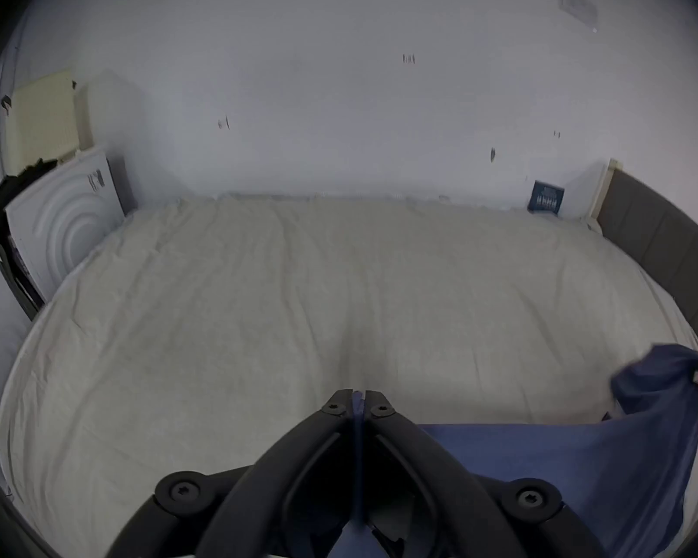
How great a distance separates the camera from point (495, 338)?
1.069ft

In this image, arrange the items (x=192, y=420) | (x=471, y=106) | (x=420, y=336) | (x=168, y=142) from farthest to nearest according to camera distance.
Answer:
(x=168, y=142) → (x=471, y=106) → (x=420, y=336) → (x=192, y=420)

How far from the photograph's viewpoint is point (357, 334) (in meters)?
0.339

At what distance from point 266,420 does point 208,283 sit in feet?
0.948

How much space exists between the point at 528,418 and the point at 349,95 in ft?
2.992

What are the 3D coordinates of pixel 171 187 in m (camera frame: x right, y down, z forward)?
(-0.793, -0.407, 0.875)

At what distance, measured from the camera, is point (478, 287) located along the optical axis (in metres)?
0.415

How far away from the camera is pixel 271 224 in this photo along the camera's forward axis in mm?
599

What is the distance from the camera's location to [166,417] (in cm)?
23.0

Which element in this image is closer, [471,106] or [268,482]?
[268,482]

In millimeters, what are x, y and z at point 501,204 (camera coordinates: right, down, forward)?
(602, -302, 835)

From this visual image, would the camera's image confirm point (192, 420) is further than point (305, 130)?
No

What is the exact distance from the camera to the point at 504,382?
0.884ft

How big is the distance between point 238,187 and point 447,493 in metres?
1.041

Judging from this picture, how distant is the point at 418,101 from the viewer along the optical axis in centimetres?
64.9

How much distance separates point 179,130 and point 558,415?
4.385 ft

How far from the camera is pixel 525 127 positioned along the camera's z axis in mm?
633

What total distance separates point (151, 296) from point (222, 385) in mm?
278

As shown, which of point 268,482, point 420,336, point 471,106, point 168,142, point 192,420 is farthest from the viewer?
point 168,142

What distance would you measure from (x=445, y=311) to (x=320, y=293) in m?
0.204

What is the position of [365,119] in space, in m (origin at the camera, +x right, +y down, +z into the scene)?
(0.048, -0.524, 0.705)

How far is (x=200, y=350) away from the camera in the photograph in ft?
1.023

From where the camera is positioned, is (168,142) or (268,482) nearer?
(268,482)
